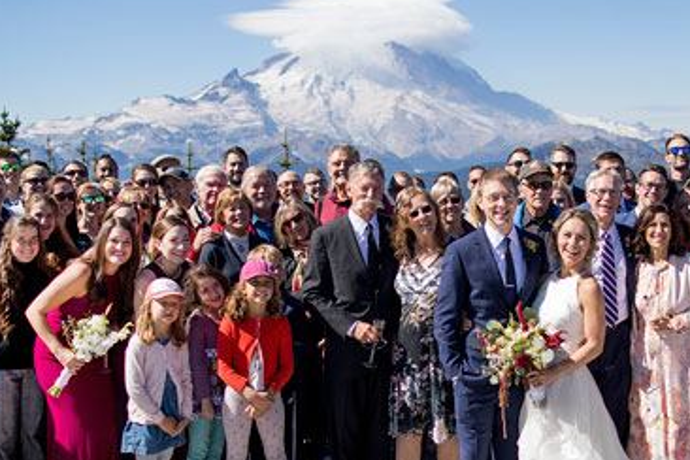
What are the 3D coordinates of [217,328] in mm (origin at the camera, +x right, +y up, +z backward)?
(-930, -738, -6169)

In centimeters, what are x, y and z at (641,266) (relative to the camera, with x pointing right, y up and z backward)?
(223, -28, -574)

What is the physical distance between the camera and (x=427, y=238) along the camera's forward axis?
5775mm

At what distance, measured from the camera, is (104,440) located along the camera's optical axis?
20.7 feet

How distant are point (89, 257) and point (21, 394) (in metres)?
1.19

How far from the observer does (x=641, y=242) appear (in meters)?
5.79

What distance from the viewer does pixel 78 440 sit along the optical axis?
621cm

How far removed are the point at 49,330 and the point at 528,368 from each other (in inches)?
135

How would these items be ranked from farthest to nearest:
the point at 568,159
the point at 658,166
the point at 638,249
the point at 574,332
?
1. the point at 568,159
2. the point at 658,166
3. the point at 638,249
4. the point at 574,332

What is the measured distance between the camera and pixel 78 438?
20.4ft

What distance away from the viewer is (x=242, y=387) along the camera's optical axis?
19.4 ft

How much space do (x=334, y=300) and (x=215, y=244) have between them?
4.08ft

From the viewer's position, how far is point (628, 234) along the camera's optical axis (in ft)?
19.6

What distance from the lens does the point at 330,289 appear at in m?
6.14

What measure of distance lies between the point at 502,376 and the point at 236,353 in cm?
207

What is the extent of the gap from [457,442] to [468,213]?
1.68 metres

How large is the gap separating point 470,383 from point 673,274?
1.79 m

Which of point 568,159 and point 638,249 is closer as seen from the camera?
point 638,249

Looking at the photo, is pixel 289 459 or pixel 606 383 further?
pixel 289 459

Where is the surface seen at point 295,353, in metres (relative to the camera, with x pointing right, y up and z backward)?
(-0.39, -1.01, -6.68)

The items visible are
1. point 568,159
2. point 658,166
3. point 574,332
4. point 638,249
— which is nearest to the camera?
point 574,332

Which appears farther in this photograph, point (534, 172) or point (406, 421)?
point (534, 172)

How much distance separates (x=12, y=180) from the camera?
11.5 metres
